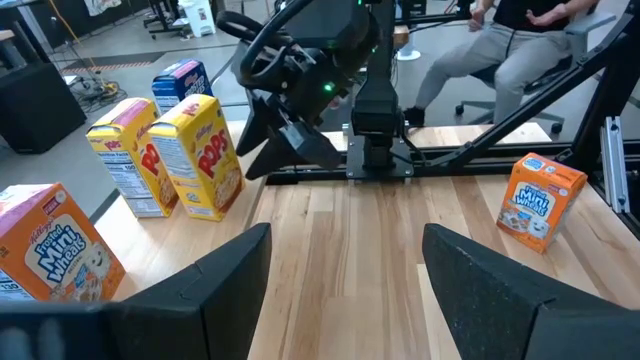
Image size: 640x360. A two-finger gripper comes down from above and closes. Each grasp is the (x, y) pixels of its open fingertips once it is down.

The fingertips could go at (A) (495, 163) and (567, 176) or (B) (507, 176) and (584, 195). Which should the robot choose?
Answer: B

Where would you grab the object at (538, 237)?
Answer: [[507, 178], [584, 195]]

